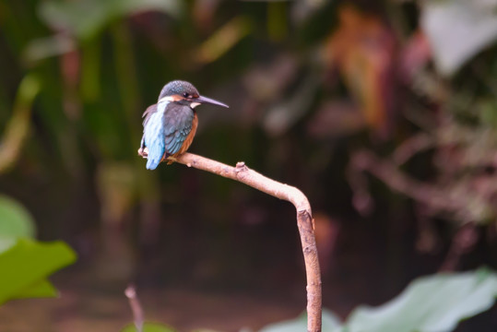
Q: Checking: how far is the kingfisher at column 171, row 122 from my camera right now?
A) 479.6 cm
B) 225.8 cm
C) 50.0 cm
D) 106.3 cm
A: D
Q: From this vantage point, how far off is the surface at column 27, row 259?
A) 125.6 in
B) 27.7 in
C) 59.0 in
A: C
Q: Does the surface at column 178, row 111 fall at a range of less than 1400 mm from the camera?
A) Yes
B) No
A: A
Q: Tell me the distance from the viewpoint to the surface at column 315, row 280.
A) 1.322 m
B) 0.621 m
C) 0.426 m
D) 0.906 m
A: D
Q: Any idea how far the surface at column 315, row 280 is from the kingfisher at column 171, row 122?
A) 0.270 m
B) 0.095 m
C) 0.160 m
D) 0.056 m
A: A
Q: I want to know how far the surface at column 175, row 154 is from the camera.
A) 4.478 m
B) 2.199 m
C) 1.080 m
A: C
